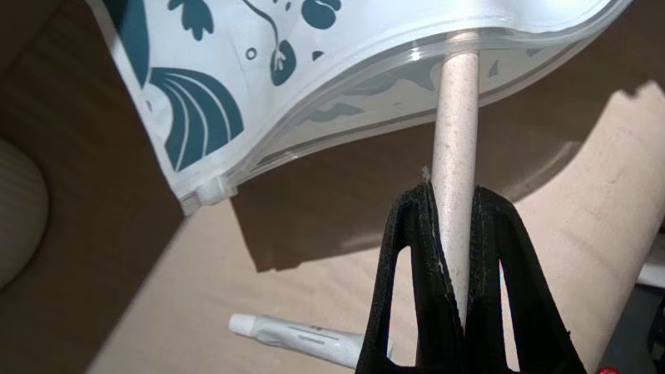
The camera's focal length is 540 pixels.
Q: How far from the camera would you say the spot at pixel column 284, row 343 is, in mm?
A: ~242 millimeters.
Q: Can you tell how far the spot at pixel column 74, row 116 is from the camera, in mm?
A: ~319 millimeters.
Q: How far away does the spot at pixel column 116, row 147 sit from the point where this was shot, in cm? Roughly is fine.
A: ~31 centimeters.
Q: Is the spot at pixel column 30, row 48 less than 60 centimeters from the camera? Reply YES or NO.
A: YES.
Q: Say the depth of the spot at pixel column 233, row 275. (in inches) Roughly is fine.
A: ~10 inches.
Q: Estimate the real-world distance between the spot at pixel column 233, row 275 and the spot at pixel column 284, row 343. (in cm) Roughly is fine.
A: ~4 centimeters.
